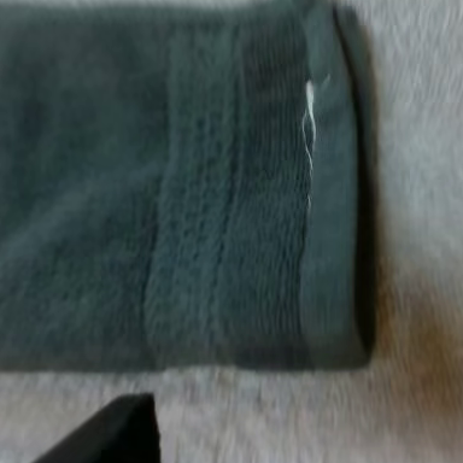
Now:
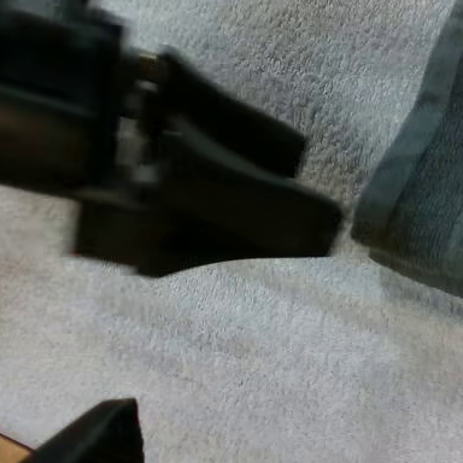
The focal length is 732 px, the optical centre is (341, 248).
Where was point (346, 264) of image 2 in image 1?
out of view
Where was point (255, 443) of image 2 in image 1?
out of view
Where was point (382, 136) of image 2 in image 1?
out of view
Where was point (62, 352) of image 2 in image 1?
out of view
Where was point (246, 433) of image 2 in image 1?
out of view
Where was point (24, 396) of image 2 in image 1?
out of view
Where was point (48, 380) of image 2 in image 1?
out of view
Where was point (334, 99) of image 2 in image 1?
out of view
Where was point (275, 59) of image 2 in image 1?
out of view
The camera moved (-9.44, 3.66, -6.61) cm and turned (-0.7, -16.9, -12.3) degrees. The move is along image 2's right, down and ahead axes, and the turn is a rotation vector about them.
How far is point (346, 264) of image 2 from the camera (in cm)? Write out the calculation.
Match in image 1: out of view, so can't triangulate
Estimated depth ≈ 39.5 cm
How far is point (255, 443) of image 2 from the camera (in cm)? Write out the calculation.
Match in image 1: out of view, so can't triangulate
Estimated depth ≈ 40.6 cm
